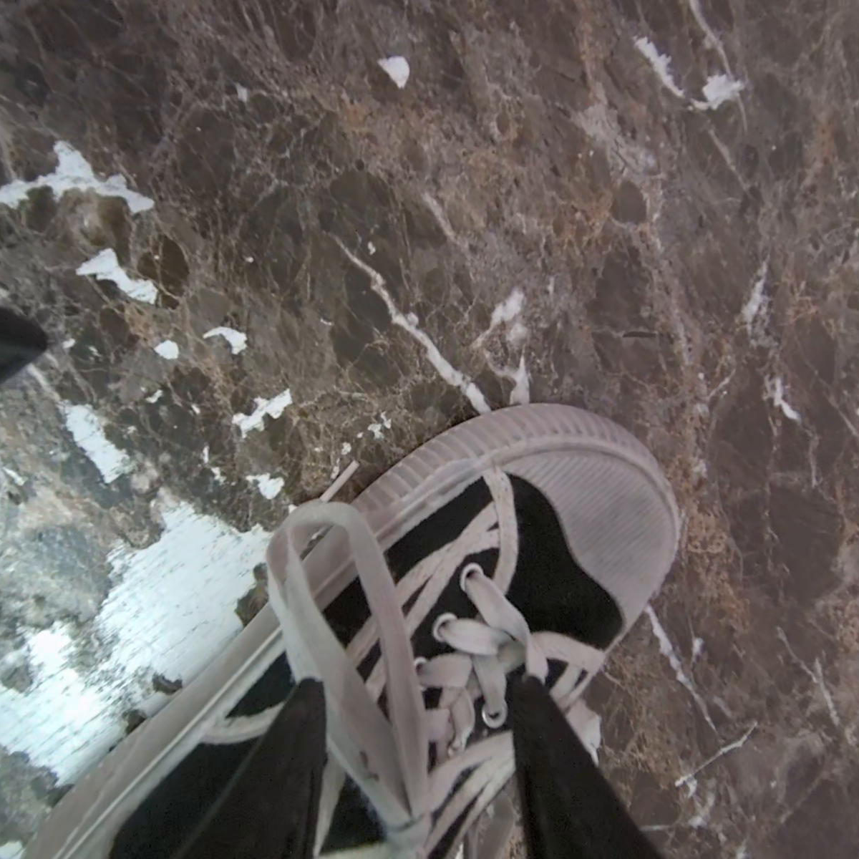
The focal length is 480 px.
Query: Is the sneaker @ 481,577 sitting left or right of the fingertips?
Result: Looks like right.
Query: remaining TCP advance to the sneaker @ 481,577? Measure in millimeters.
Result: About 52 mm along the axis.
